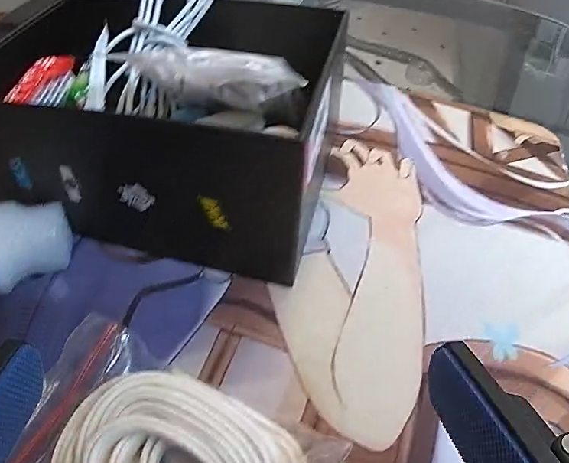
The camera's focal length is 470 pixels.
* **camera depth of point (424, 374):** 16.8 centimeters
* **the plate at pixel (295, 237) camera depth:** no plate in view
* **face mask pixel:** not in view
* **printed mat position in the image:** (405, 299)
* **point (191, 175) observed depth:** 16.0 centimeters
